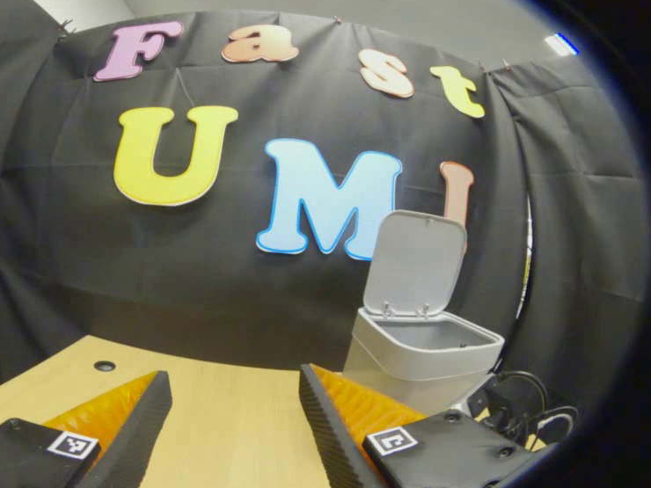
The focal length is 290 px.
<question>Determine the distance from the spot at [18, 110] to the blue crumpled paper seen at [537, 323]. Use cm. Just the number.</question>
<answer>Not visible.</answer>
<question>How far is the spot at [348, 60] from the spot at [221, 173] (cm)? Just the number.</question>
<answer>63</answer>
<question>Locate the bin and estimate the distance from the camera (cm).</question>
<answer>[418, 351], 33 centimetres</answer>
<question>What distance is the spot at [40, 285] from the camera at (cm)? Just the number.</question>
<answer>52</answer>
